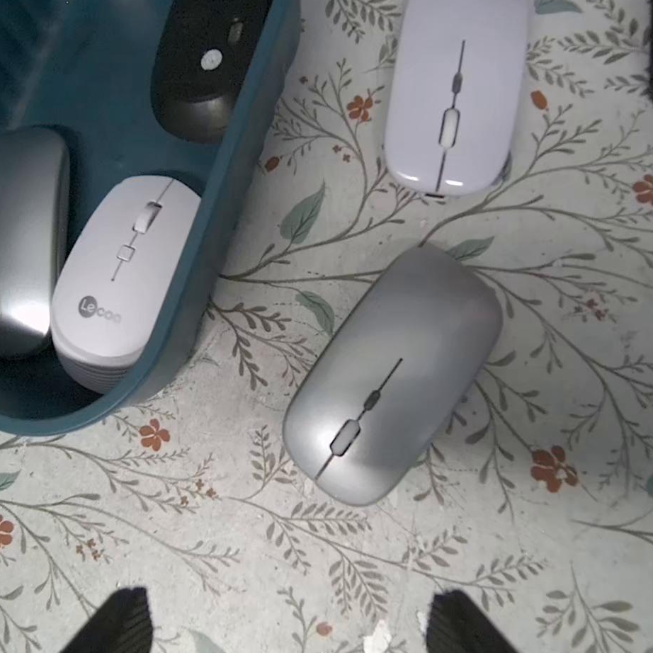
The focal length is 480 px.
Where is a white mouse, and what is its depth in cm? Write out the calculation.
Pixel: (467, 10)
Opposite edges: (394, 69), (520, 90)
Size in pixels = √((520 - 394)² + (90 - 69)²) = 128 px
Physical size ≈ 5.6 cm
Distance from the camera = focal length · physical size / size in pixels = 480 · 5.6 / 128 = 21.0 cm
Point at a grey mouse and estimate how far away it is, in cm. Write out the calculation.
Pixel: (387, 382)
Opposite edges: (317, 485), (466, 269)
Size in pixels = √((466 - 317)² + (485 - 269)²) = 262 px
Physical size ≈ 10.9 cm
Distance from the camera = focal length · physical size / size in pixels = 480 · 10.9 / 262 = 20.0 cm
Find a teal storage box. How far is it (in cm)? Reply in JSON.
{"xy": [23, 25], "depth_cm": 24.8}
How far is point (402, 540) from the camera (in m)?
0.211
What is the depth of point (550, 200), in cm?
22.4
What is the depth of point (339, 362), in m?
0.201
